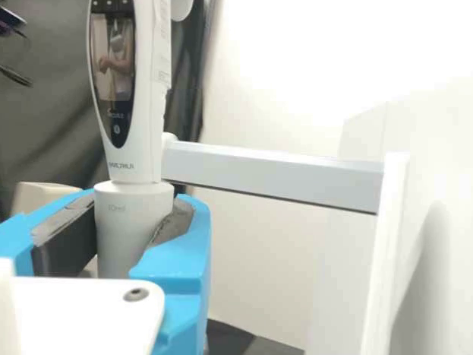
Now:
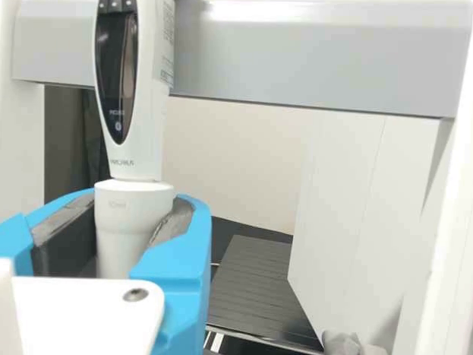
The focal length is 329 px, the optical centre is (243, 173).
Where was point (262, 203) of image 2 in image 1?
[281, 316]
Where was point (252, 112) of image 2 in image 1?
[278, 228]
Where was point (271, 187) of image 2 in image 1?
[291, 300]
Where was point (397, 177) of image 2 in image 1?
[367, 261]
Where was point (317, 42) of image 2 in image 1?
[308, 174]
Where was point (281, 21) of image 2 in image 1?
[292, 163]
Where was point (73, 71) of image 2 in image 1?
[185, 177]
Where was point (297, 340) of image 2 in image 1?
out of view
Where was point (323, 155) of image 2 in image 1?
[328, 254]
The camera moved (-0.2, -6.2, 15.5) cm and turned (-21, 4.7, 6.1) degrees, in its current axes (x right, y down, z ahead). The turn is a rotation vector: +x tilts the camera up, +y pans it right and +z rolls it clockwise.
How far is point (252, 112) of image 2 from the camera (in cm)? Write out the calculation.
In image 1: (278, 228)
Lens distortion: small
Without the rotation = (278, 228) rotated by (21, -4.7, -6.1) degrees = (250, 104)
Disparity in y = 104 - 112 = -8 px, too small to triangulate
Estimated depth ~ 102.2 cm
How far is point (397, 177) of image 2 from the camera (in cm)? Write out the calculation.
In image 1: (367, 261)
Lens distortion: small
Without the rotation = (367, 261) rotated by (21, -4.7, -6.1) degrees = (336, 126)
Disparity in x = 336 - 397 = -61 px
Pixels from centre = 336 - 243 = 93 px
Depth = (focal length * move right - pixels from centre * move ahead) / disparity = (329 * (-0.2) - 93 * 15.5) / (-61) = (-65.8 - 1441.5) / (-61) = -1507.3 / (-61) = 24.7 cm
